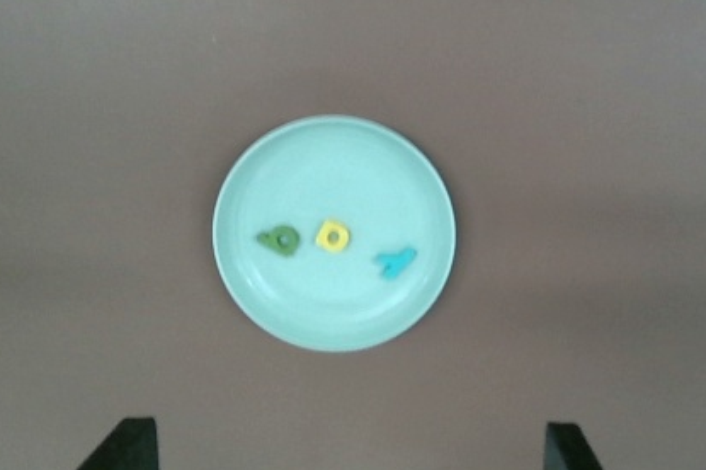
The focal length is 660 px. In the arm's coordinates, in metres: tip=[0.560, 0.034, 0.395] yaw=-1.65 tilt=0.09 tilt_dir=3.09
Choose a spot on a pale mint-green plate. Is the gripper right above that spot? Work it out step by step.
Pale mint-green plate: pixel (353, 172)
Spot straight below the gripper: (381, 174)
Offset right in the picture ~ -0.023 m
Offset up in the picture ~ 0.001 m
Picture right, in the arm's axes = (cos(yaw), sin(yaw)) = (cos(-1.65), sin(-1.65)) = (-0.079, -0.997)
Picture up, in the arm's axes = (-sin(yaw), cos(yaw)) = (0.997, -0.079)
Move = offset right * picture right + offset up * picture up = -0.023 * (-0.079, -0.997) + 0.001 * (0.997, -0.079) = (0.003, 0.023) m
Target = tip + move = (0.560, 0.034) + (0.003, 0.023) = (0.563, 0.057) m
Distance to move = sqrt(0.003**2 + 0.023**2) = 0.023 m
Lined up (within 0.02 m)? 0.023 >= 0.02, so no
